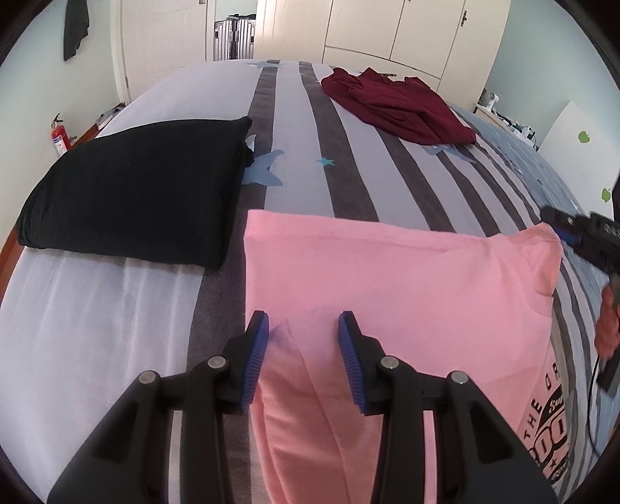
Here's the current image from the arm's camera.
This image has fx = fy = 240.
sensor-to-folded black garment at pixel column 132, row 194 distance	0.147m.
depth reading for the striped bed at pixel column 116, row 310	0.127m.
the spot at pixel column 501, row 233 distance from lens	0.235m.
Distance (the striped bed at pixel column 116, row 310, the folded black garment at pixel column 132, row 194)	0.090m.
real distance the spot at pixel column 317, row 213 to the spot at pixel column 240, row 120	0.139m.
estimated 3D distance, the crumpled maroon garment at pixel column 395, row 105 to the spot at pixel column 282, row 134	0.213m.
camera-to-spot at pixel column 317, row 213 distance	0.199m.
